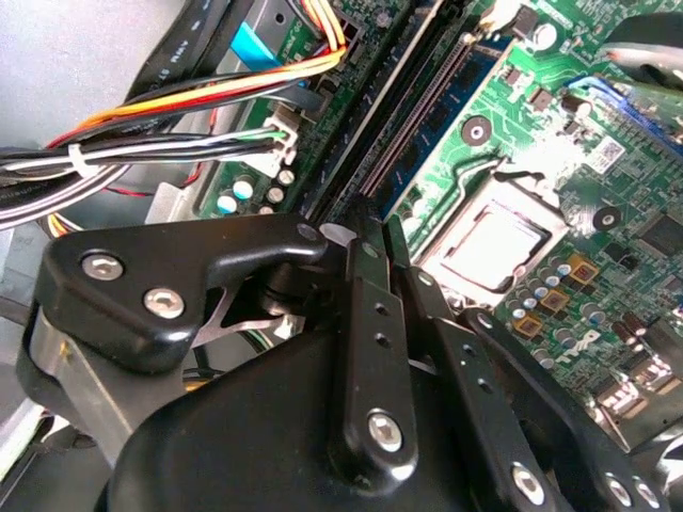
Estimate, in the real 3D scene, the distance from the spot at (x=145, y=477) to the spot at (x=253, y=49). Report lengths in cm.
10.6 cm.
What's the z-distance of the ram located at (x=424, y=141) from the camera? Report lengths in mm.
159 mm.
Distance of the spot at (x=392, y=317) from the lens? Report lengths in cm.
9.6 cm.
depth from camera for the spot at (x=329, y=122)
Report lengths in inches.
6.3 in.
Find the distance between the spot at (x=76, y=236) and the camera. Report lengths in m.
0.076 m.
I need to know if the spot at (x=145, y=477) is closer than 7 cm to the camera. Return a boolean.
True
